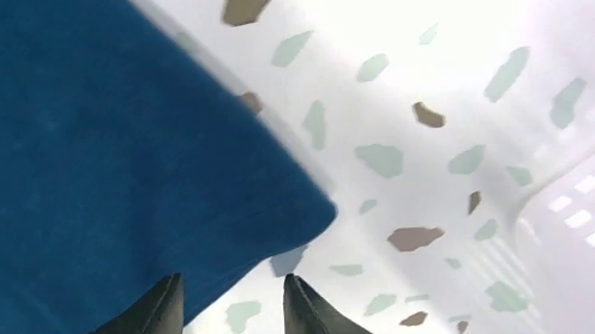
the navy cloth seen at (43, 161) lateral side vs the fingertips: left
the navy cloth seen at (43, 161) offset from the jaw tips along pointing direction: 4.4 centimeters
